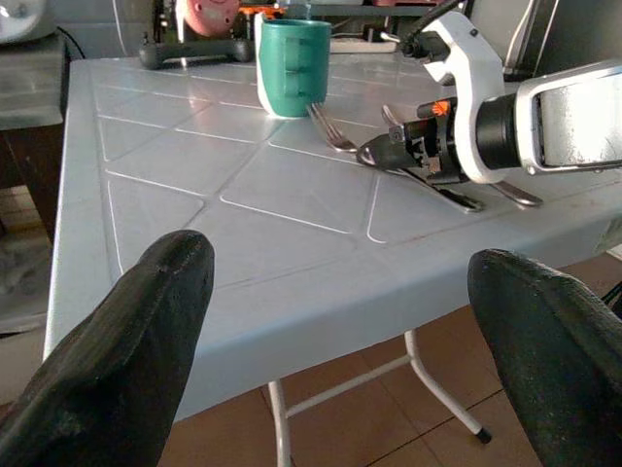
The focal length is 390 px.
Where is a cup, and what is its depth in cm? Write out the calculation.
Location: (293, 48)
Edges: (256, 64), (328, 69)
Apparent span = sqrt((328 - 256)^2 + (69 - 64)^2) = 72 px
Real span ≈ 7.4 cm
Distance = focal length * real span / apparent span = 390 * 7.4 / 72 = 40.1 cm
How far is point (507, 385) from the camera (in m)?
0.082
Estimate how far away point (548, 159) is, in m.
0.204
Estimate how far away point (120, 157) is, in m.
0.322
